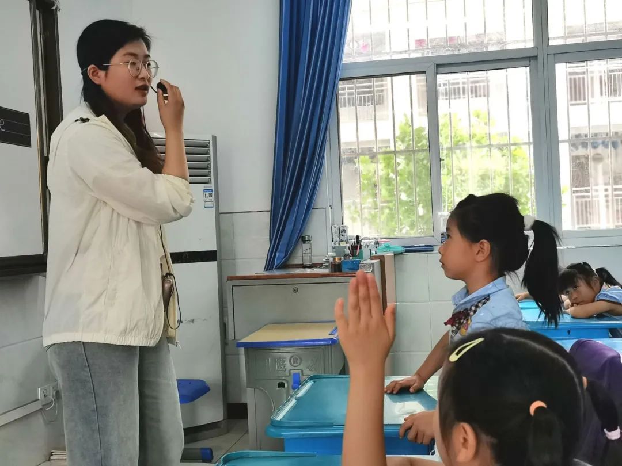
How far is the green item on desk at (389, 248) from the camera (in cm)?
382.4
